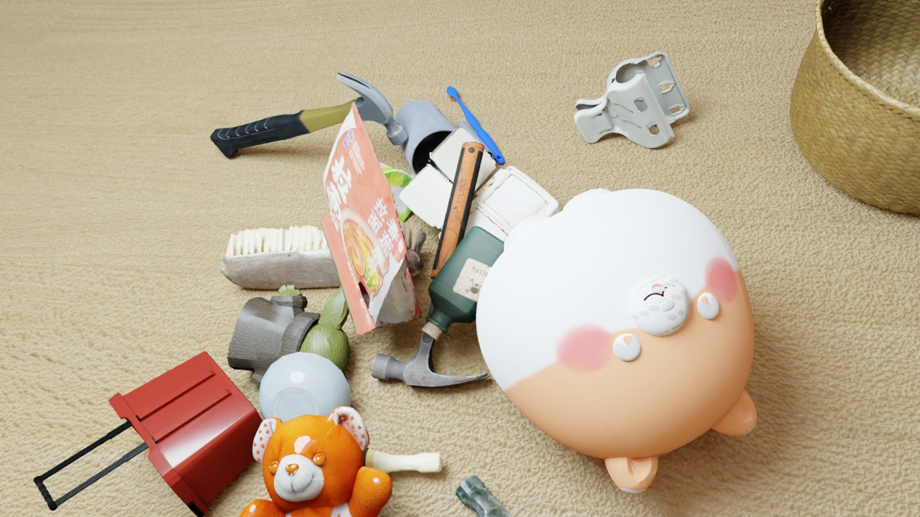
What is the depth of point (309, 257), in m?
0.837
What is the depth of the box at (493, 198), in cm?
86.2
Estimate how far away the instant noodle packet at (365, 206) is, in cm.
69.7
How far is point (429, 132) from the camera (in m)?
0.906
